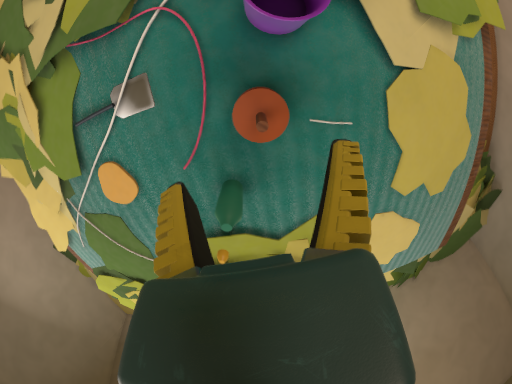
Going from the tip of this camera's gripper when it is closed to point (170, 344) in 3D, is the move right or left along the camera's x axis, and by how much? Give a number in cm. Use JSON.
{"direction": "left", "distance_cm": 2.3}

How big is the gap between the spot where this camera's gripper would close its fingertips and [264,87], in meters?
0.305

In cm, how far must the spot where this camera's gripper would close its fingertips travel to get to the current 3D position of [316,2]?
33.9

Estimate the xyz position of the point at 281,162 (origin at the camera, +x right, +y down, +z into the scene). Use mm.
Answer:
(64, -74, 488)

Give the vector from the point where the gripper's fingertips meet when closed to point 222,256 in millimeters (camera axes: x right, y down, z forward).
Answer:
(-62, 127, 199)

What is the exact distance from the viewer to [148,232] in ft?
2.097

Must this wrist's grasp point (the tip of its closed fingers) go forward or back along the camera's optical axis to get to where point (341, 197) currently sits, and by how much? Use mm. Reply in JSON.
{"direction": "back", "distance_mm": 63}

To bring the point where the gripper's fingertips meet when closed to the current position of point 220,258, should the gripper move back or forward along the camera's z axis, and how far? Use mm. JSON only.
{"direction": "forward", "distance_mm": 198}

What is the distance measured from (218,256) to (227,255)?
17 mm

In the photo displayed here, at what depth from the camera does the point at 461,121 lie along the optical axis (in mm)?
371

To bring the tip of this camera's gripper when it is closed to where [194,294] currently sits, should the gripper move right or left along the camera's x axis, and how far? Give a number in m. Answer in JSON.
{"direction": "left", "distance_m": 0.019}

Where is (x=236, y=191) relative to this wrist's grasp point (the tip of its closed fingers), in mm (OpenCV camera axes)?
(-49, 10, 335)

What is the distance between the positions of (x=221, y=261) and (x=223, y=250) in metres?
0.021

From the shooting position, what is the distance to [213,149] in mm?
465

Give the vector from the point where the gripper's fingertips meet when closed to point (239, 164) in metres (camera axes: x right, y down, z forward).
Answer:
(-0.043, -0.058, 0.350)

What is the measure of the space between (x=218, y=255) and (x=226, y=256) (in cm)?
1.5

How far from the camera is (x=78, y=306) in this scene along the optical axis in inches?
67.02

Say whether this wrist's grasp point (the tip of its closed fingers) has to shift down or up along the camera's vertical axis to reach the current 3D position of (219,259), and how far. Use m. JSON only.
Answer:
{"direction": "down", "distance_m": 0.133}

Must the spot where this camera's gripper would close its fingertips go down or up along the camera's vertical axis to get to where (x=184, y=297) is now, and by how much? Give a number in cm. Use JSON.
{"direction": "down", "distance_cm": 4.1}

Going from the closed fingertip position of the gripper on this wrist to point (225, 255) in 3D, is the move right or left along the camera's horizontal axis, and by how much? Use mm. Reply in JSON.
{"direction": "left", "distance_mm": 57}
